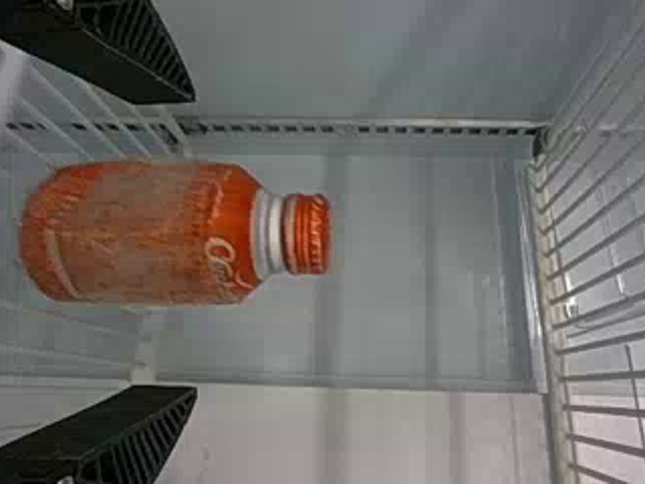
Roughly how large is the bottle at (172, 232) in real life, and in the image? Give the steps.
Actual span ≈ 12.9 cm
Opposite edges: (21, 232), (329, 232)
Span in pixels = 329 - 21 = 308 px
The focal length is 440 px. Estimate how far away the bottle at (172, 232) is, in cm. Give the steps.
Depth = focal length · actual span / span in pixels = 440 · 12.9 / 308 = 18.4 cm
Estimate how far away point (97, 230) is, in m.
0.177
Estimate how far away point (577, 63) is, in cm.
26.6
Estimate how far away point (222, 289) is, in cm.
18.8
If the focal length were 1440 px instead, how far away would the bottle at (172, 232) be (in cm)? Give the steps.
Depth = focal length · actual span / span in pixels = 1440 · 12.9 / 308 = 60.3 cm
